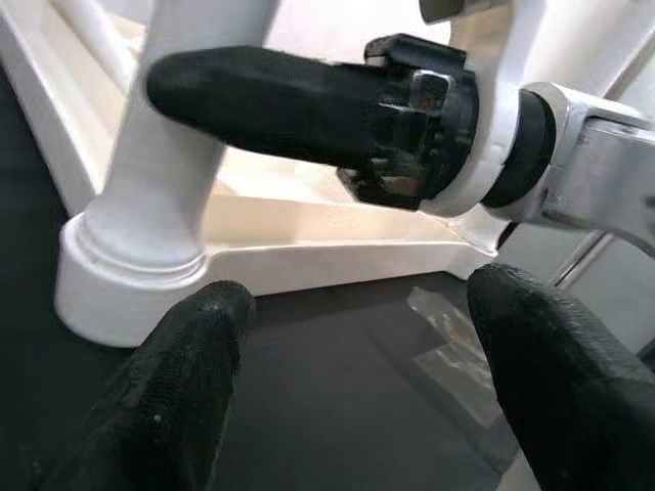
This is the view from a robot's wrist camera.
Input: If I'm looking through this camera, how far away is the spot at x=580, y=423?
Options: 6.1 cm | 3.0 cm
Output: 6.1 cm
Input: Note to self: check how much farther the spot at x=104, y=210 is from the camera than the spot at x=559, y=129.
Options: 5.2 cm | 2.5 cm | 11.0 cm
Output: 2.5 cm
Input: What distance is the spot at x=195, y=96 from the camera at?
Options: 5.6 cm | 11.1 cm
Output: 11.1 cm
Input: Could you estimate how far the spot at x=185, y=446 is from the camera?
Options: 6.2 cm | 11.9 cm
Output: 6.2 cm
Input: The spot at x=197, y=411 is how far from the camera?
Options: 6.7 cm | 14.0 cm
Output: 6.7 cm
Input: I'd like the distance from the camera to the spot at x=163, y=354.
Options: 3.8 cm | 6.8 cm
Output: 6.8 cm
